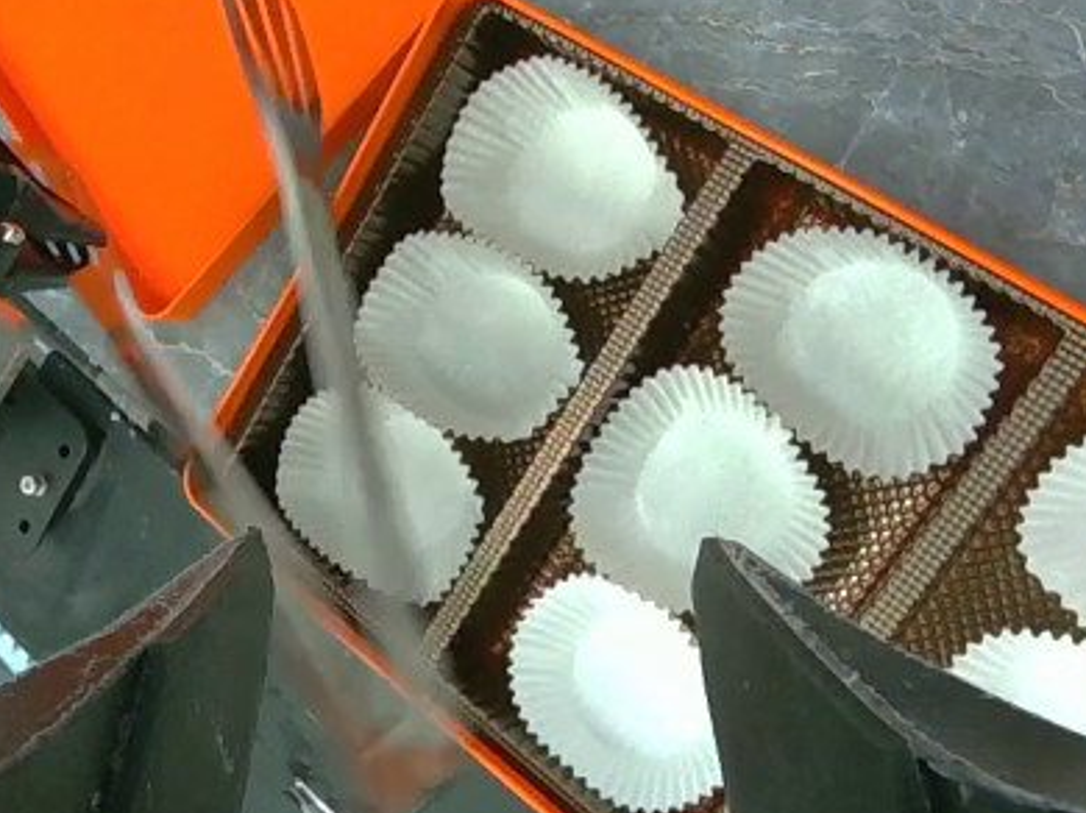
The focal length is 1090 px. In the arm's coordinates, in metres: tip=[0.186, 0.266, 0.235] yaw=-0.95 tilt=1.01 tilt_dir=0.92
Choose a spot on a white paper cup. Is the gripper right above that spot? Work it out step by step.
White paper cup: pixel (561, 179)
Where the gripper would land: (764, 522)
Gap right in the image ≈ -0.061 m
Gap up in the image ≈ 0.110 m
Image right, in the arm's axes = (cos(yaw), sin(yaw)) = (cos(-0.95), sin(-0.95)) = (0.582, -0.813)
Image up, in the arm's axes = (-sin(yaw), cos(yaw)) = (0.813, 0.582)
Move = gap right × image right + gap up × image up = -0.061 × (0.582, -0.813) + 0.110 × (0.813, 0.582) = (0.054, 0.114) m
New position = tip + move = (0.186, 0.266) + (0.054, 0.114) = (0.240, 0.380) m
Length of the move = √(0.054² + 0.114²) = 0.126 m
Lined up (within 0.02 m)? 0.126 ≥ 0.02, so no
